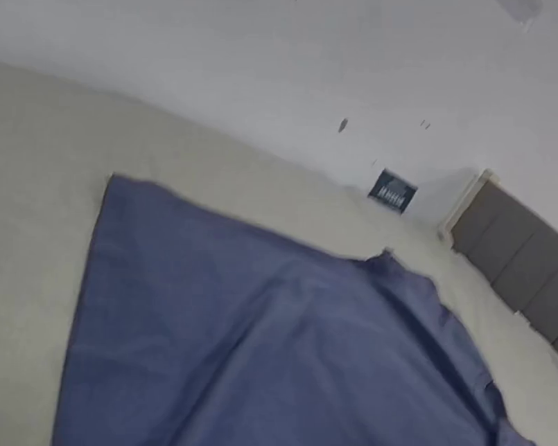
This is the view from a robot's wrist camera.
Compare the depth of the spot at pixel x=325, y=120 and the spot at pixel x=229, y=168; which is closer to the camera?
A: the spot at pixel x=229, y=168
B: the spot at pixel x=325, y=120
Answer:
A
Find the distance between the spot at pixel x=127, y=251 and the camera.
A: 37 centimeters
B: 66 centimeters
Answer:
A
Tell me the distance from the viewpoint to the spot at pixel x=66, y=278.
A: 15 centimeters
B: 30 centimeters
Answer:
B
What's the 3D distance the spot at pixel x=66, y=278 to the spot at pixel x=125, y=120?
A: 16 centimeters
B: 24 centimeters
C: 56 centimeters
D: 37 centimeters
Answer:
C
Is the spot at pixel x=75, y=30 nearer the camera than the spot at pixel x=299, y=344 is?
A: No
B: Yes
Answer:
A
